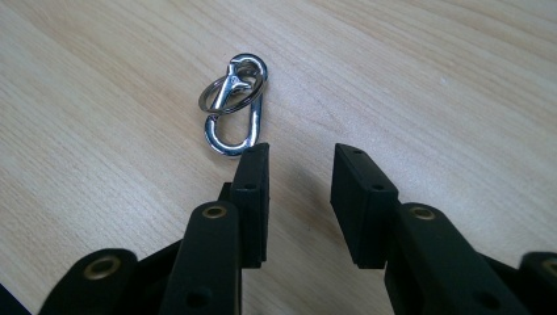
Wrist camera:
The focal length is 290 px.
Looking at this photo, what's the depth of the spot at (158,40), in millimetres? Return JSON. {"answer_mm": 142}
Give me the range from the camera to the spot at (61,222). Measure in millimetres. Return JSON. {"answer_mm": 119}
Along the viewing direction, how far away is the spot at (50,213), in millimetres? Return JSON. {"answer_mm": 120}
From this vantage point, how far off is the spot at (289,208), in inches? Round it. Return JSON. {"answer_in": 5}
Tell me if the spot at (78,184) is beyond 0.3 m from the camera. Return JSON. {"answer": false}
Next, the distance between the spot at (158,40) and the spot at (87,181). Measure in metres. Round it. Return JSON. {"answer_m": 0.08}
